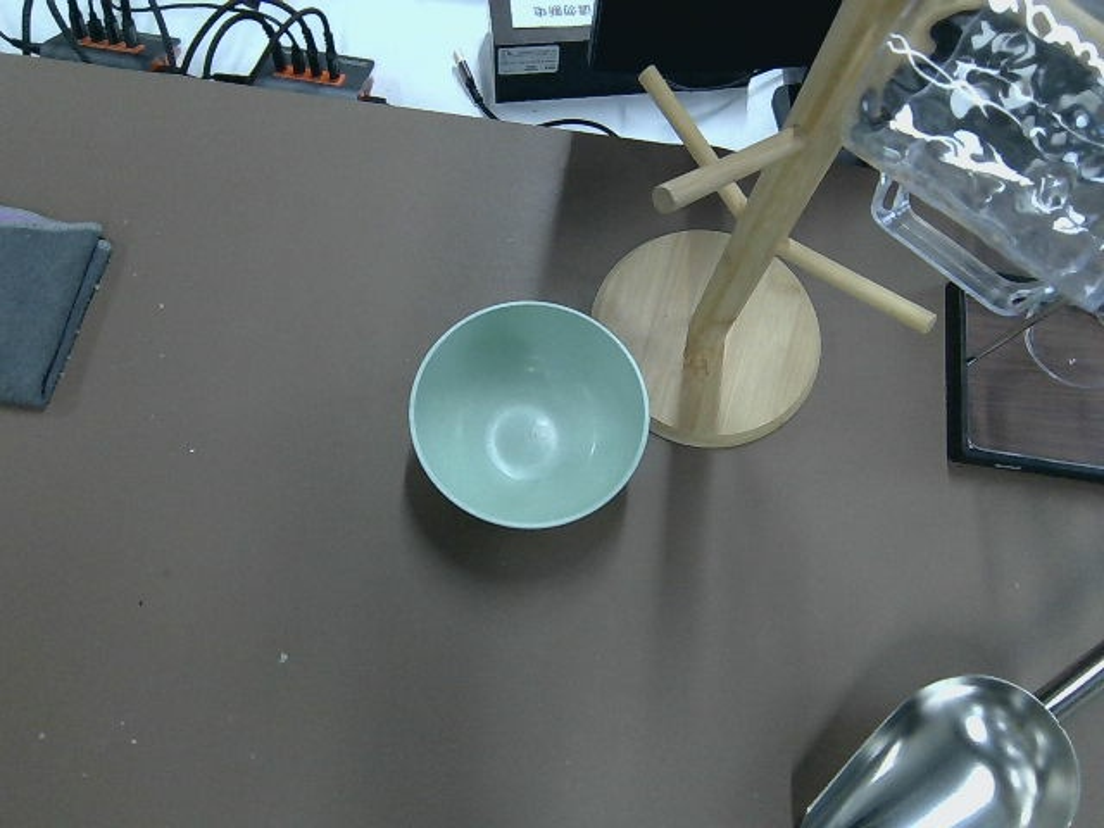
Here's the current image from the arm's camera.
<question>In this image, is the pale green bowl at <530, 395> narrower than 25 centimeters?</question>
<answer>Yes.</answer>
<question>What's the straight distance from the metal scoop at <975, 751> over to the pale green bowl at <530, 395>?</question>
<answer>~31.9 centimeters.</answer>
